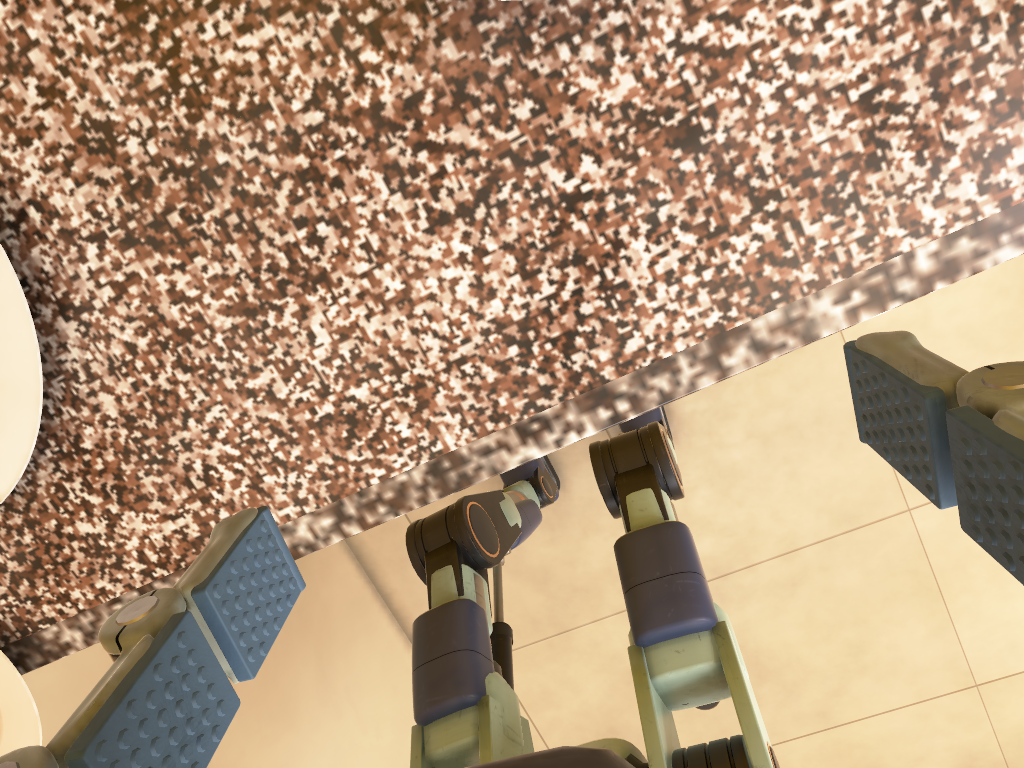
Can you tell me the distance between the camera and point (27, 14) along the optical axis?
1.054 ft

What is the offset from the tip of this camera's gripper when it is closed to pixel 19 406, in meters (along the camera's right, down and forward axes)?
(-0.262, -0.009, 0.199)

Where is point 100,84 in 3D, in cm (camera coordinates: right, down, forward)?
(-18.7, -13.6, 32.9)

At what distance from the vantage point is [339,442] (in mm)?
379

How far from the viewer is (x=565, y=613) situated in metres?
1.526

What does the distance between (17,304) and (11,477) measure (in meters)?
0.098

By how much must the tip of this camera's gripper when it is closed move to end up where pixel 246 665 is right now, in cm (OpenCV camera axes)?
(-6.6, 3.8, -1.9)

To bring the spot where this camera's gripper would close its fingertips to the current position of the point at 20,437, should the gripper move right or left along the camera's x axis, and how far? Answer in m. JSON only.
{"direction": "left", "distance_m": 0.266}

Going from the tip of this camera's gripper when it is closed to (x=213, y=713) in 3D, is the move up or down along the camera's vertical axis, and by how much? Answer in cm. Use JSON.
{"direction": "down", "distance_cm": 4.1}

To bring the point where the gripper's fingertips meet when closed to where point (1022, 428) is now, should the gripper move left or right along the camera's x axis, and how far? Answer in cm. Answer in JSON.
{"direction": "right", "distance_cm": 6.6}

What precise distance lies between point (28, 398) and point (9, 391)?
11 mm

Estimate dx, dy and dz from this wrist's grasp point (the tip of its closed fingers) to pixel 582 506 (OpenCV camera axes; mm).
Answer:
(130, 223, 1266)

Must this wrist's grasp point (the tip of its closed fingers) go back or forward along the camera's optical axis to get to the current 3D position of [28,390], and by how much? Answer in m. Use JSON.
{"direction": "forward", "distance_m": 0.195}

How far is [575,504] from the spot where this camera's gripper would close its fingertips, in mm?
1290

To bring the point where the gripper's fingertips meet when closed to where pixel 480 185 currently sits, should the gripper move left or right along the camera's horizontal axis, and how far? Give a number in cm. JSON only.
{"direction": "left", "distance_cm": 2.4}

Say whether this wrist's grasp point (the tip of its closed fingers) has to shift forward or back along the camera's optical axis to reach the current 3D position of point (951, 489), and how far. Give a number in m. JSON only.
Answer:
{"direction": "back", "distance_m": 0.039}

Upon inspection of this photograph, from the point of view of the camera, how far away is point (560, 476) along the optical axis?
4.654 ft

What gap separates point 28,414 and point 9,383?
0.018 m

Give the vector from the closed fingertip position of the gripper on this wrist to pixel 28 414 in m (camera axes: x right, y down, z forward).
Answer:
(-0.258, -0.005, 0.200)

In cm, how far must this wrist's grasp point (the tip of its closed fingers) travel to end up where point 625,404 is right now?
19.2
